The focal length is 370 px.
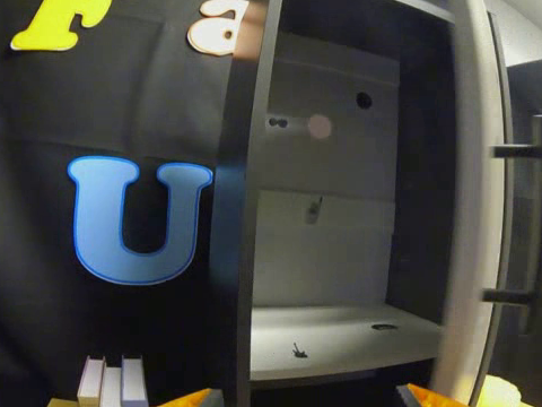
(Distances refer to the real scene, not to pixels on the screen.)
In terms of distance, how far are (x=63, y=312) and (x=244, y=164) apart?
607 millimetres

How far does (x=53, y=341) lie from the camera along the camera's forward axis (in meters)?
0.650

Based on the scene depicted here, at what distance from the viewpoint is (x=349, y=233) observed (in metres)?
0.692

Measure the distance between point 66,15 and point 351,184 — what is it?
0.844m

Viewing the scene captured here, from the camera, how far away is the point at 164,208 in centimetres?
74.7

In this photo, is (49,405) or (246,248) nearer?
(246,248)

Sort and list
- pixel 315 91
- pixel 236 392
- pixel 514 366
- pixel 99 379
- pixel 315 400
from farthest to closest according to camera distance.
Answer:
pixel 514 366 → pixel 315 91 → pixel 315 400 → pixel 99 379 → pixel 236 392

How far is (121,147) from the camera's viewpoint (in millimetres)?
727

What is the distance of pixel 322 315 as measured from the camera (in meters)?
0.587

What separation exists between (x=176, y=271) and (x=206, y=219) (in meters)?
0.142

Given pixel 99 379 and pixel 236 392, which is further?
pixel 99 379

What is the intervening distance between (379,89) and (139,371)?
756 mm

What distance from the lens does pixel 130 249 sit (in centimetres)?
71.9

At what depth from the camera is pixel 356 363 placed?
0.377 m

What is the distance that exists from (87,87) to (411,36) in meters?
0.687

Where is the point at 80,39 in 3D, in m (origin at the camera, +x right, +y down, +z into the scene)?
(-0.469, -0.452, 0.703)

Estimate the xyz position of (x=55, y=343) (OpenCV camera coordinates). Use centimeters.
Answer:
(-49.3, 34.1, 65.1)

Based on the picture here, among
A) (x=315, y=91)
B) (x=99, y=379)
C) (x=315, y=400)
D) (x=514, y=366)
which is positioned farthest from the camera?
(x=514, y=366)

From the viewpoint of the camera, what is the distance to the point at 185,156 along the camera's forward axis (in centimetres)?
77.1

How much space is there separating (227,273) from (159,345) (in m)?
0.458

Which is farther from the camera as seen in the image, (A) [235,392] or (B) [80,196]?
(B) [80,196]

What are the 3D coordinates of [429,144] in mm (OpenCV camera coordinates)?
(291, -128, 615)

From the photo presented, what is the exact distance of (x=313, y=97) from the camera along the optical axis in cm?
68.6
